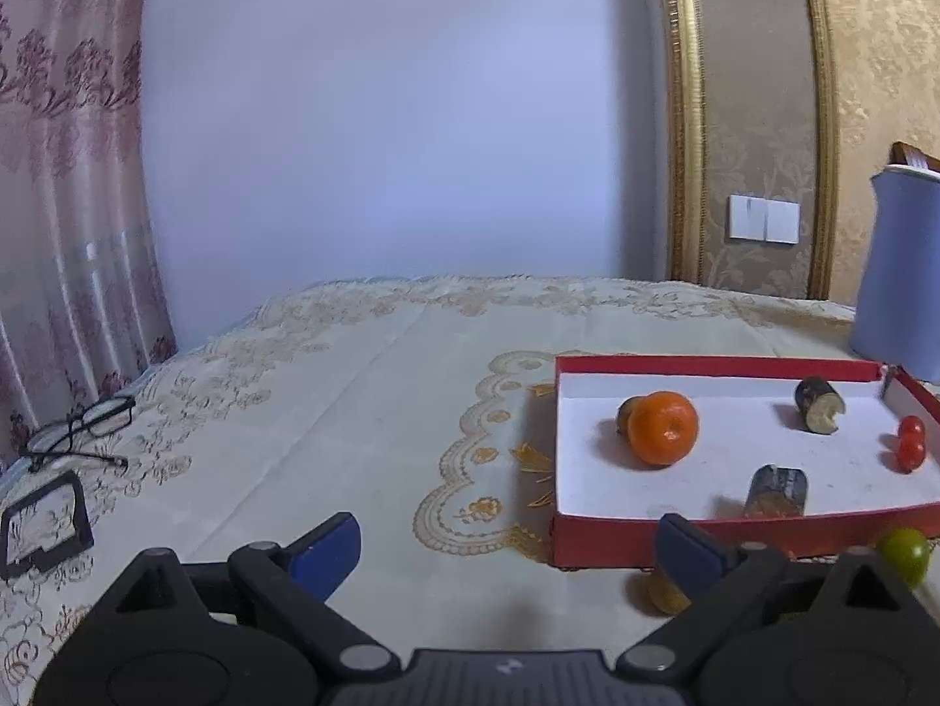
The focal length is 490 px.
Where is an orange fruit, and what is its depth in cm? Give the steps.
Location: (665, 421)
Edge pixels: (662, 391), (662, 465)
Span in the image = 465 - 391 = 74 px
True span ≈ 4.6 cm
Depth = focal length · true span / span in the image = 490 · 4.6 / 74 = 30.5 cm
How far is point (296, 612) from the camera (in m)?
0.070
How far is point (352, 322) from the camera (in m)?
0.599
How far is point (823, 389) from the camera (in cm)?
31.5
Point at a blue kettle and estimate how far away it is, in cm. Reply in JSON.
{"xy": [918, 277], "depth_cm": 37.4}
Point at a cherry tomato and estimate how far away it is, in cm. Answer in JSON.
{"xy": [911, 454], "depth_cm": 26.1}
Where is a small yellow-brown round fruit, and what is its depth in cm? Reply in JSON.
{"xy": [621, 418], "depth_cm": 32.4}
